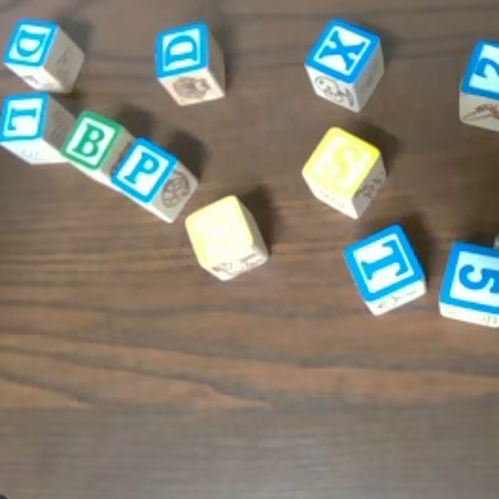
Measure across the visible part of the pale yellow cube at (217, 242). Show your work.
Physical span ≈ 3.5 cm
Endpoints: (195, 254), (256, 224)
Apparent span = √((256 − 195)² + (254 − 224)²) = 68 px
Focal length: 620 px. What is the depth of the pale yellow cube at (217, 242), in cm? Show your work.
Distance from the camera = focal length × physical span / apparent span = 620 × 3.5 / 68 = 31.9 cm
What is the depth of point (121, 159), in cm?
34.5
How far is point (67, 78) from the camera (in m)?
0.383
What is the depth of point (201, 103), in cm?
36.6
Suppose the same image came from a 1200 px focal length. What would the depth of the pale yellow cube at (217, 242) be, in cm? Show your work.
Distance from the camera = focal length × physical span / apparent span = 1200 × 3.5 / 68 = 61.8 cm
